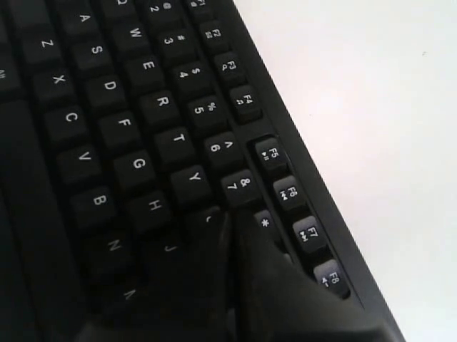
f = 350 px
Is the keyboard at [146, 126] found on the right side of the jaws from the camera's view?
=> nope
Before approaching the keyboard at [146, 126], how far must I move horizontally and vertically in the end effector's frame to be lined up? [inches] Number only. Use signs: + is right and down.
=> [-1.4, -1.3]
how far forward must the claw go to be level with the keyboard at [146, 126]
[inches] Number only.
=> 1.8
